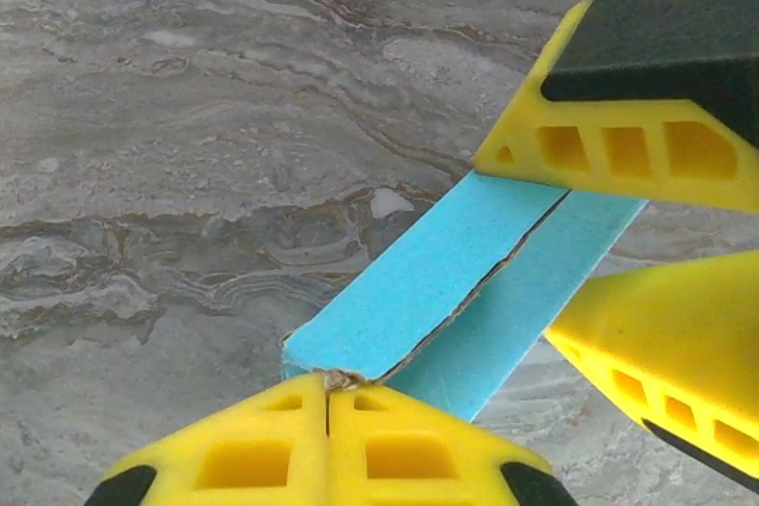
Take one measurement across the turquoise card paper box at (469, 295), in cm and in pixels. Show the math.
True size ≈ 3.4 cm
Endpoints: (410, 229), (523, 355)
Apparent size = sqrt((523 - 410)^2 + (355 - 229)^2) = 169 px
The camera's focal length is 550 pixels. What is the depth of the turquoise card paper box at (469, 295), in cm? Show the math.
Depth = focal length * true size / apparent size = 550 * 3.4 / 169 = 11.1 cm
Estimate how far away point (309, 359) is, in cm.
10.2
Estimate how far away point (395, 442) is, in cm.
7.1
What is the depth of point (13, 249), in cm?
26.1
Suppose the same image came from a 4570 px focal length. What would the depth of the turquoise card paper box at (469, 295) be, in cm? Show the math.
Depth = focal length * true size / apparent size = 4570 * 3.4 / 169 = 91.9 cm
